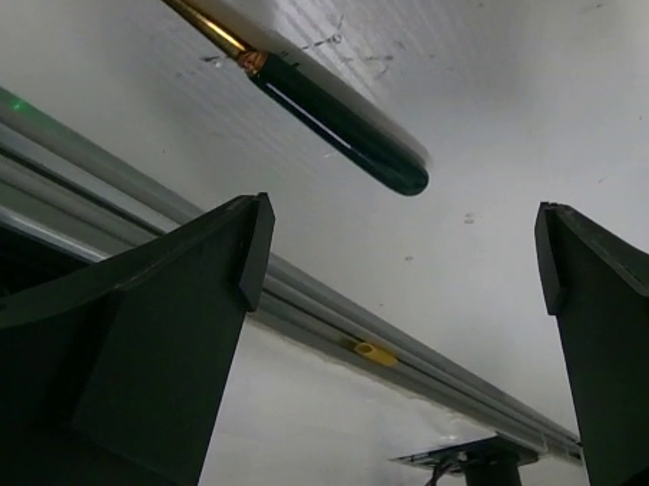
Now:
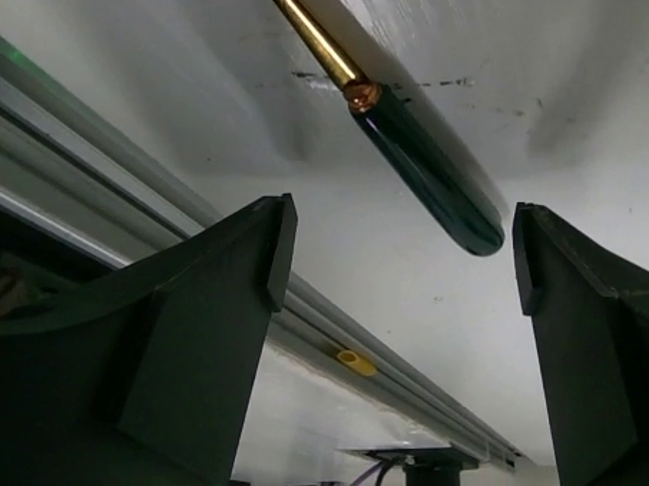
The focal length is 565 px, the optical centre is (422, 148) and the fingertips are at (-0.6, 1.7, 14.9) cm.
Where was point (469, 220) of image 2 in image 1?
[386, 161]
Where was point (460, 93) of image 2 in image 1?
[335, 49]
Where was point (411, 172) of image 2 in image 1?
[319, 124]
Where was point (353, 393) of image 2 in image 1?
[374, 380]
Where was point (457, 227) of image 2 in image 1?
[379, 169]
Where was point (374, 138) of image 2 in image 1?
[279, 100]
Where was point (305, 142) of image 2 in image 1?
[234, 119]
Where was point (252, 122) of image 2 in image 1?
[186, 109]
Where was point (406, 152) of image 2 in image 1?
[307, 106]
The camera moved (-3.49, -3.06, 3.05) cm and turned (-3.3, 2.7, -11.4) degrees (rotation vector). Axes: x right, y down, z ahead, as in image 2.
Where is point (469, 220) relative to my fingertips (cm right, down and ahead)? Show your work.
Same point in image 1: (386, 161)
Lens distortion: small
Corrected for the turn = (386, 161) rotated by (3.3, -2.7, 11.4) degrees = (361, 119)
Parallax in x = 361 - 469 = -108 px
Pixels from centre = 361 - 422 = -61 px
Depth = (focal length * move right - pixels from centre * move ahead) / parallax = (565 * (-3.49) - (-61) * 3.05) / (-108) = (-1971.85 - (-186.05)) / (-108) = -1785.8 / (-108) = 16.5 cm
Right of the camera = (x - centre x) * depth / focal length = (469 - 422) * 16.5 / 565 = 1.4 cm
Down from the camera = (y - centre y) * depth / focal length = (220 - 148) * 16.5 / 565 = 2.1 cm
From the fingertips = (right, down, depth) - fingertips = (1.4, 2.1, 16.5) - (-0.6, 1.7, 14.9) = (2.0, 0.4, 1.6) cm
Between the fingers? maybe
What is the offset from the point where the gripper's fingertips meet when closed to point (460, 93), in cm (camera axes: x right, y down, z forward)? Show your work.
Same point in image 1: (335, 49)
Lens distortion: small
Corrected for the turn = (335, 49) rotated by (3.3, -2.7, 11.4) degrees = (331, -4)
Parallax in x = 331 - 460 = -129 px
Pixels from centre = 331 - 422 = -91 px
Depth = (focal length * move right - pixels from centre * move ahead) / parallax = (565 * (-3.49) - (-91) * 3.05) / (-129) = (-1971.85 - (-277.55)) / (-129) = -1694.3 / (-129) = 13.1 cm
Right of the camera = (x - centre x) * depth / focal length = (460 - 422) * 13.1 / 565 = 0.9 cm
Down from the camera = (y - centre y) * depth / focal length = (93 - 148) * 13.1 / 565 = -1.3 cm
From the fingertips = (right, down, depth) - fingertips = (0.9, -1.3, 13.1) - (-0.6, 1.7, 14.9) = (1.5, -3.0, -1.8) cm
Between the fingers? no
